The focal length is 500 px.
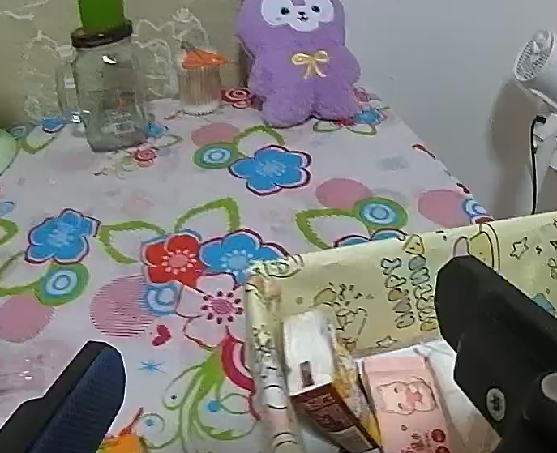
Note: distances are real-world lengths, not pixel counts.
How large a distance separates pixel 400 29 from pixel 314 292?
1.906ft

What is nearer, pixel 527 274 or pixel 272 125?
pixel 527 274

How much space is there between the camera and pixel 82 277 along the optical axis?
393 millimetres

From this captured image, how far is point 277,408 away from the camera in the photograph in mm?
185

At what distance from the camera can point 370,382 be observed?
28.0 cm

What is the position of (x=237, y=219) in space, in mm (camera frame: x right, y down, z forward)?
(-36, -6, 449)

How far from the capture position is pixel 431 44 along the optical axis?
2.401 ft

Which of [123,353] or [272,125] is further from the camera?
[272,125]

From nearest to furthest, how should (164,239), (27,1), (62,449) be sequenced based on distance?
1. (62,449)
2. (164,239)
3. (27,1)

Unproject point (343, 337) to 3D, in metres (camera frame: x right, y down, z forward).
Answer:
(0.037, 0.065, 0.283)

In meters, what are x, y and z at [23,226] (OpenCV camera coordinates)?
(-0.255, 0.002, 0.453)

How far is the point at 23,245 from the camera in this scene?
0.430 meters

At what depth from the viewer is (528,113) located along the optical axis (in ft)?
2.808

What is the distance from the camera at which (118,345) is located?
337mm

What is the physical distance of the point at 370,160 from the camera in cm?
52.3

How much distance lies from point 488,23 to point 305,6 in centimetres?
36.0

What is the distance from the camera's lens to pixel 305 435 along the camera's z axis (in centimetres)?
26.4

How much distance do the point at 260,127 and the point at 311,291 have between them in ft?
1.189

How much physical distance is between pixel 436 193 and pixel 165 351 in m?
0.294

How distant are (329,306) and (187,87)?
43.1 centimetres

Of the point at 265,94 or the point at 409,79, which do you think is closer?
the point at 265,94

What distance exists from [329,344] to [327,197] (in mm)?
255

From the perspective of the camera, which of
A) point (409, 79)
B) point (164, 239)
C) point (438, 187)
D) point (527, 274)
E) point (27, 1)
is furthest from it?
point (409, 79)
